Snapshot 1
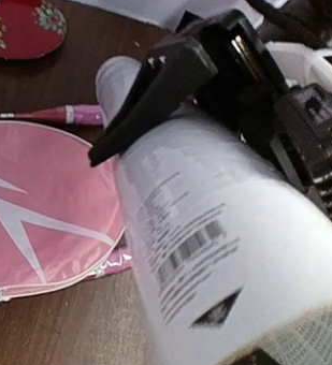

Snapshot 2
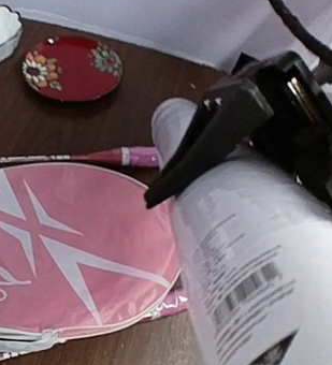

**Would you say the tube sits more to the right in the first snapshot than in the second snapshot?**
no

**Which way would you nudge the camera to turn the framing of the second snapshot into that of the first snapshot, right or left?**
right

